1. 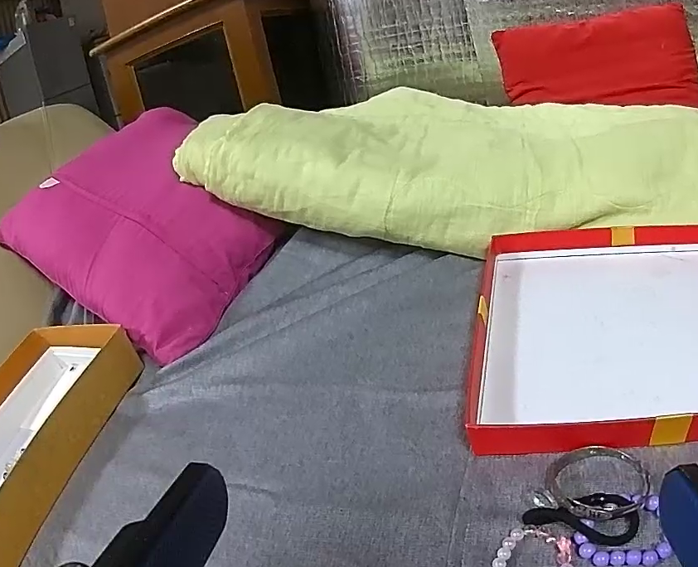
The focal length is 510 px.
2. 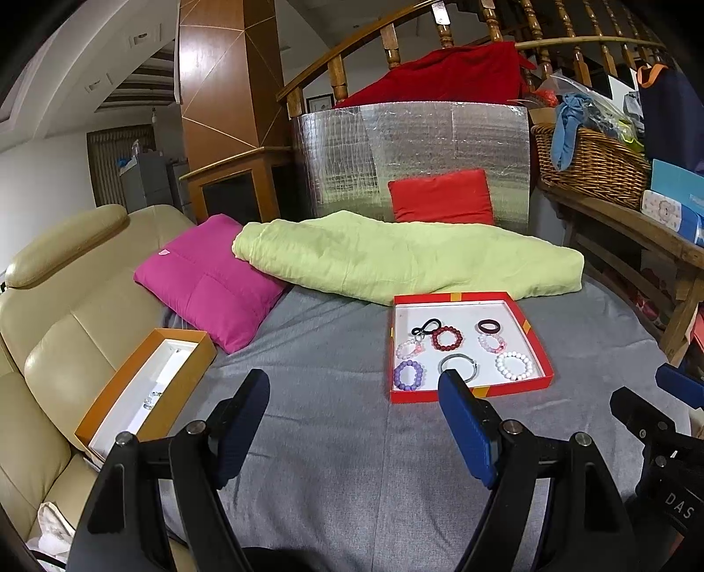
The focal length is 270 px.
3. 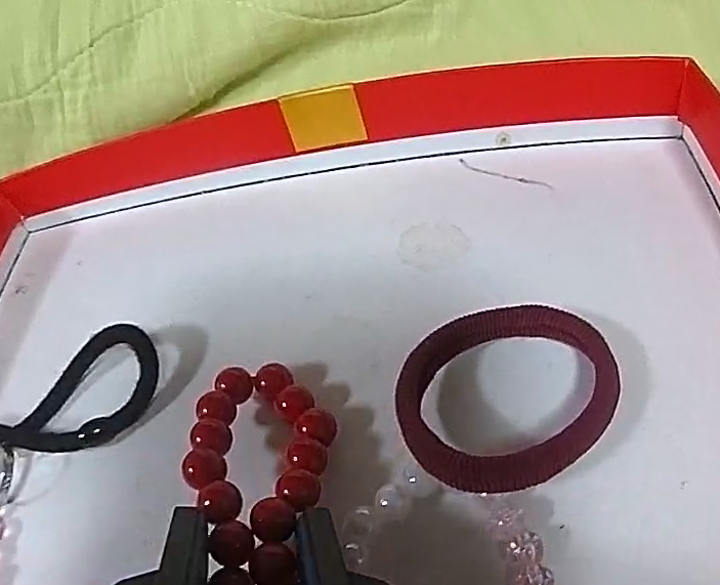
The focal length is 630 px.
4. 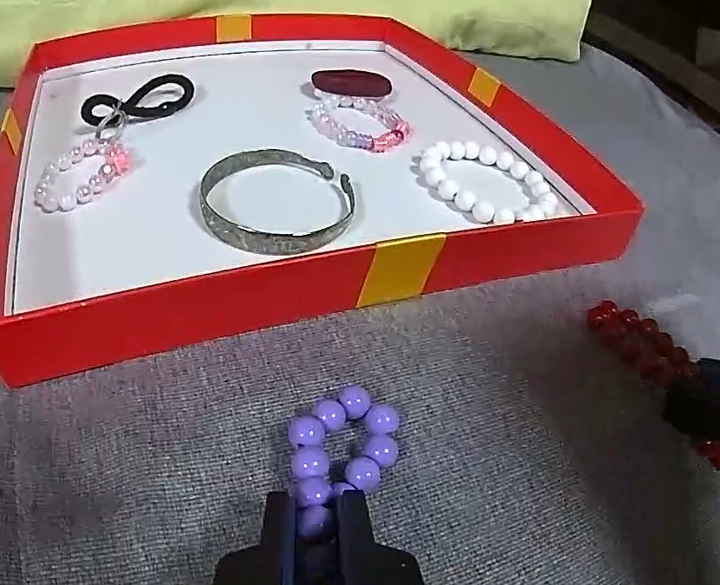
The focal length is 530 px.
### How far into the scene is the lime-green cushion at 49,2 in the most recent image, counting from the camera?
11.0 inches

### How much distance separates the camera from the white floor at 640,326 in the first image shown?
14.6 inches

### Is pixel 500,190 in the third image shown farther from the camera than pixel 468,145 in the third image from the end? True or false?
false

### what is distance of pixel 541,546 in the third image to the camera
4.6 inches

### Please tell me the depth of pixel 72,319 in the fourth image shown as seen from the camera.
5.3 inches

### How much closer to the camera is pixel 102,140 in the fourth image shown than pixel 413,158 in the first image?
14.2 inches

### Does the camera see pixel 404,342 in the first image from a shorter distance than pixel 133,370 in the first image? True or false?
true

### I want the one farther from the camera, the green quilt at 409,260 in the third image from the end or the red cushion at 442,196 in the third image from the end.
the red cushion

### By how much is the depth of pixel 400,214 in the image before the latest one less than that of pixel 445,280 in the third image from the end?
15.8 inches

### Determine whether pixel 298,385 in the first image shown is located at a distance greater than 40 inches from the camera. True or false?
false

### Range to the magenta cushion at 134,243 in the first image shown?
23.0 inches

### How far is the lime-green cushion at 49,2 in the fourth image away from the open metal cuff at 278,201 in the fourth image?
9.9 inches

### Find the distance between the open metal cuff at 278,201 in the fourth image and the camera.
8.5 inches

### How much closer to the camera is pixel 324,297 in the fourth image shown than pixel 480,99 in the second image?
23.4 inches

